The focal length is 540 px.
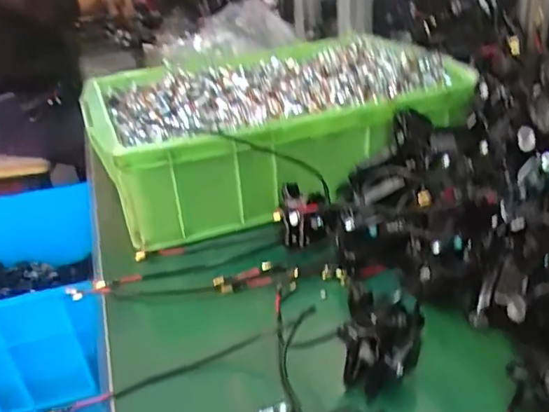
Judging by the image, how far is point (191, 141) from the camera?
505 mm

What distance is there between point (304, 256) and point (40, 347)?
0.50 metres

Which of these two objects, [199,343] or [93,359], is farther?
[93,359]

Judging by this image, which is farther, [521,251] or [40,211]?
[40,211]

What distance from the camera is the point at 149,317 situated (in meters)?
0.50

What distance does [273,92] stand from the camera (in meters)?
0.64

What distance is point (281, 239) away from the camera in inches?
21.75

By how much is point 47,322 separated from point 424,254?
580 millimetres

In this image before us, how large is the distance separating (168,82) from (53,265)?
23.02 inches

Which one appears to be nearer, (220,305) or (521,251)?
(521,251)

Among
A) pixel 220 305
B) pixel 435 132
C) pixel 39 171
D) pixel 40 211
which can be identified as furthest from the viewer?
pixel 39 171

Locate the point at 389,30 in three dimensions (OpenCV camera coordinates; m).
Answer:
(0.205, -0.313, 0.966)

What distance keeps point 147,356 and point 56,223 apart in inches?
25.67

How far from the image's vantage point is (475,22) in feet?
3.04

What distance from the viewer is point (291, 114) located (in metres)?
0.57

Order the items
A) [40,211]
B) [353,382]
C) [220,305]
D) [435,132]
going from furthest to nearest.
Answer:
[40,211] → [435,132] → [220,305] → [353,382]

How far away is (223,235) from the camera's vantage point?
1.877ft

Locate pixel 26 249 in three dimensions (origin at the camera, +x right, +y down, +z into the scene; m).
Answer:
(-0.485, 0.086, 1.086)

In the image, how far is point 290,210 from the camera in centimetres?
52.3

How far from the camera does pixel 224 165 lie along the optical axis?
1.745 ft

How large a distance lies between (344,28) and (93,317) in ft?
1.79

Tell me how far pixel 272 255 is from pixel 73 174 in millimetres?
1017

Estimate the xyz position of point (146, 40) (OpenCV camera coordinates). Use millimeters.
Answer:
(-341, -440, 1467)
